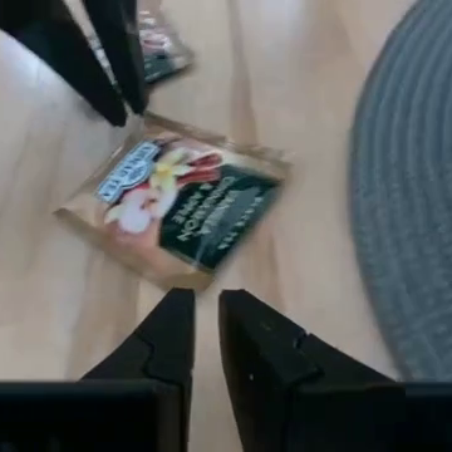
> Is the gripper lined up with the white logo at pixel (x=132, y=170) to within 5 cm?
Yep.
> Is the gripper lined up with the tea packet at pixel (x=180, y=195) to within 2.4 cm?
Yep.
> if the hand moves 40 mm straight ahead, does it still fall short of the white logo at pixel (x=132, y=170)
Yep.
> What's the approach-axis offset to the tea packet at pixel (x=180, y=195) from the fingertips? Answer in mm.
Approx. 62 mm.
